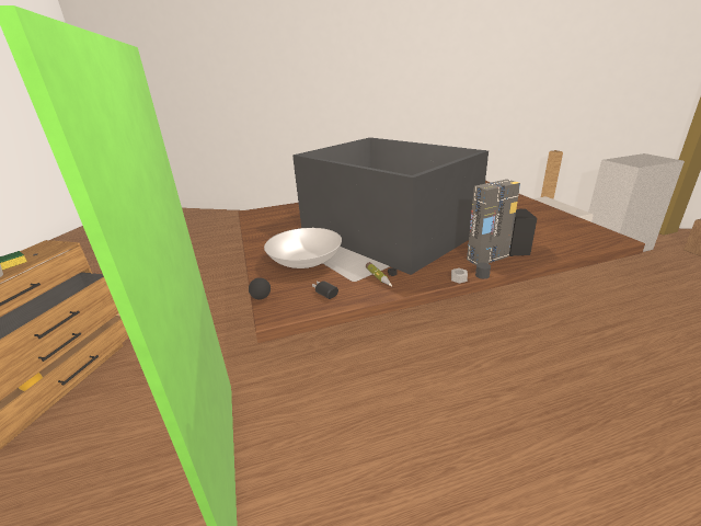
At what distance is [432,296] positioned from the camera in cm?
78.1

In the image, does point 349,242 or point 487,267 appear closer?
point 487,267

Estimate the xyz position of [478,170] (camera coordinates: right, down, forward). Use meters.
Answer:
(0.310, -0.225, 0.910)

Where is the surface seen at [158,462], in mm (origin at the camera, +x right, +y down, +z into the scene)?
(-677, 704, 1321)

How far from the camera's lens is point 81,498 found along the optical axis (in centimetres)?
122.5

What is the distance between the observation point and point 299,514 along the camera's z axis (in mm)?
1143

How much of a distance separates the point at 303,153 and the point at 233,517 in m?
1.064

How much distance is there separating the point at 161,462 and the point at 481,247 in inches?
51.31

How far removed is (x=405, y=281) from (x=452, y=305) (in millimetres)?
1349

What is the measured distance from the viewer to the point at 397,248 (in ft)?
2.759

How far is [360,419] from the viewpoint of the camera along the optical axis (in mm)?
1439

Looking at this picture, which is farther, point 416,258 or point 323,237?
point 323,237

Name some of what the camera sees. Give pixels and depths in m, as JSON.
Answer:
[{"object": "bowl", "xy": [303, 247], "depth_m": 0.980}, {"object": "ball", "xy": [260, 288], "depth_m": 0.757}, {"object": "box", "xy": [492, 220], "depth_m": 0.817}]

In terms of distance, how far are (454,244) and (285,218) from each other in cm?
54.7

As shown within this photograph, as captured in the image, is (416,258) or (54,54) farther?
(416,258)

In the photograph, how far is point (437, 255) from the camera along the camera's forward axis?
0.898m

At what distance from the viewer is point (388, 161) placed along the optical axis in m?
1.144

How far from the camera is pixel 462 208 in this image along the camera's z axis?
91.4cm
